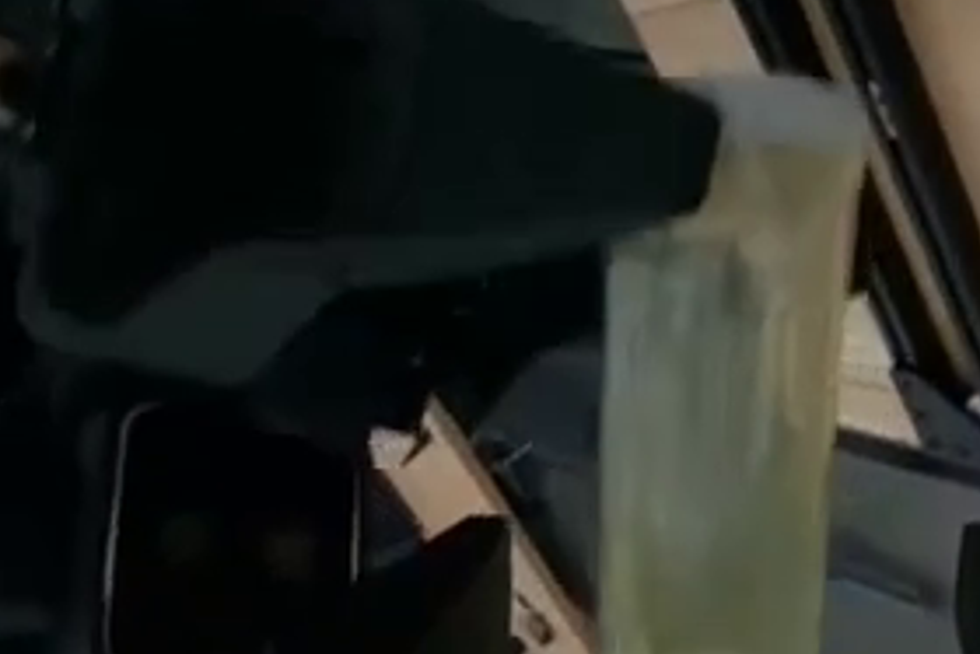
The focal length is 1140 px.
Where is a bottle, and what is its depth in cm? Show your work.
Position in the image: (722, 403)
Edges: (605, 386), (838, 409)
Span in pixels = √((838 − 605)² + (409 − 386)²) = 234 px
True span ≈ 2.6 cm
Depth = focal length × true span / span in pixels = 1140 × 2.6 / 234 = 12.7 cm
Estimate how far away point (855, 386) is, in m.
0.651
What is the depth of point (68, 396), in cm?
18.0
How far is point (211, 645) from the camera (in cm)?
18.5
